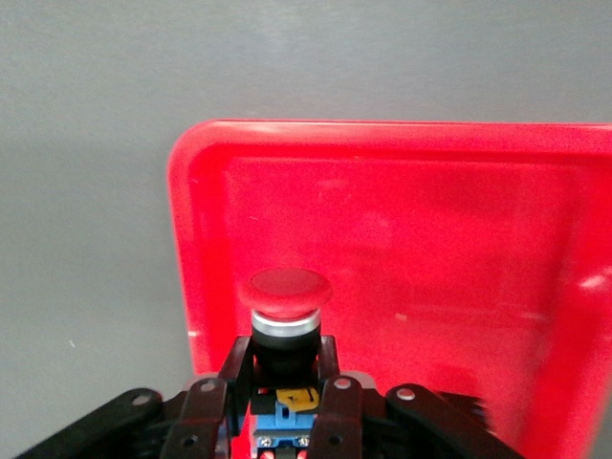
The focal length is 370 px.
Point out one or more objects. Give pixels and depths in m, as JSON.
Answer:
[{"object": "red-capped button", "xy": [290, 292], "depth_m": 0.140}, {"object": "tray", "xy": [430, 220], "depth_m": 0.229}]

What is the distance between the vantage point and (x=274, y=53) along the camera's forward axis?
21.2 centimetres

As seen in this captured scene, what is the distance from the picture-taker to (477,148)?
0.186 metres

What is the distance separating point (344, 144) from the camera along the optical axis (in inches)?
8.02

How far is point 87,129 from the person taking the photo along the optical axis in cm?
24.9

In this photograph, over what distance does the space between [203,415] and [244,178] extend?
0.539 feet

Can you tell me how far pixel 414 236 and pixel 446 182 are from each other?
0.127ft

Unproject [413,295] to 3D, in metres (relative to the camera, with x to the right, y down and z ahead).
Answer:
(0.070, 0.041, 0.248)

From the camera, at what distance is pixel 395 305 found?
0.253m

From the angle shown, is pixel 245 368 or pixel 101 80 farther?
pixel 101 80

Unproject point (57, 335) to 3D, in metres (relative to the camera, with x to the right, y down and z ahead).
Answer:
(-0.219, 0.089, 0.320)

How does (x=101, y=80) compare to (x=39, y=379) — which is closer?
(x=101, y=80)

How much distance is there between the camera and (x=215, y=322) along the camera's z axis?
0.858 ft

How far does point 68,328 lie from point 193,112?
22.3 centimetres

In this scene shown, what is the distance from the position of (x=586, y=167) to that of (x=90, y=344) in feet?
1.256

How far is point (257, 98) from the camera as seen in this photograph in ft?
0.731

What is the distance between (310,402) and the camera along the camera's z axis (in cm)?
13.6

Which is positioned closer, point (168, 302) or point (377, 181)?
point (377, 181)
